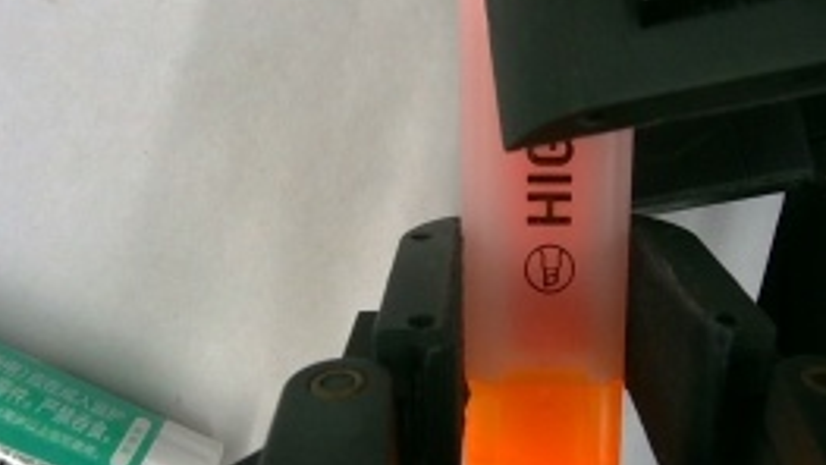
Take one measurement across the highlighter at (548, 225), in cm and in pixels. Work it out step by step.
Physical size ≈ 2.0 cm
Edges: (462, 224), (626, 227)
Size in pixels = √((626 - 462)² + (227 - 224)²) = 164 px
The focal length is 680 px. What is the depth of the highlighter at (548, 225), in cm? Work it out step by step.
Distance from the camera = focal length × physical size / size in pixels = 680 × 2.0 / 164 = 8.3 cm
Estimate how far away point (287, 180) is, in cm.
15.7
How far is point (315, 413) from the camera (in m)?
0.062
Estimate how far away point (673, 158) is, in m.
0.092
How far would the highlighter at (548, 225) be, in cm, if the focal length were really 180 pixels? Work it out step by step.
Distance from the camera = focal length × physical size / size in pixels = 180 × 2.0 / 164 = 2.2 cm
